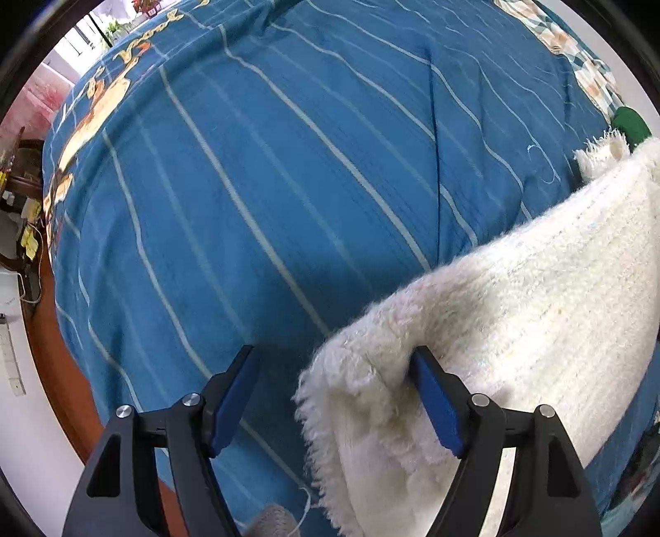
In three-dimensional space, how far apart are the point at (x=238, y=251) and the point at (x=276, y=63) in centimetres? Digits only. 13.8
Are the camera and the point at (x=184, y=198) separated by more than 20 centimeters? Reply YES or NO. NO
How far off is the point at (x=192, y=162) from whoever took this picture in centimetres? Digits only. 12.1
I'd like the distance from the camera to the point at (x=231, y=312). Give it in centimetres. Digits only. 11.3
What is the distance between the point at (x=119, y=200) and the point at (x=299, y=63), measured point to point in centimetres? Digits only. 15.2
